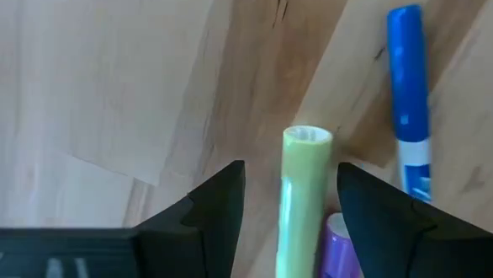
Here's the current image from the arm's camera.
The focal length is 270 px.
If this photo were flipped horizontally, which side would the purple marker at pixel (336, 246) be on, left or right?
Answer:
left
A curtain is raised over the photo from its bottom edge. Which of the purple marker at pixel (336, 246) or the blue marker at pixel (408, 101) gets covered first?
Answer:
the purple marker
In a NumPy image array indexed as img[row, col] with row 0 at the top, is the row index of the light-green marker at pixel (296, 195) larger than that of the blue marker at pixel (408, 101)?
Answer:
yes
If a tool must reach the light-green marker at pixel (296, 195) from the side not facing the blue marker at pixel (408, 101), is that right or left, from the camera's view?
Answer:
left
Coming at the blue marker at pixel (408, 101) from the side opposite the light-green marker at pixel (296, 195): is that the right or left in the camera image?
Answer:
right
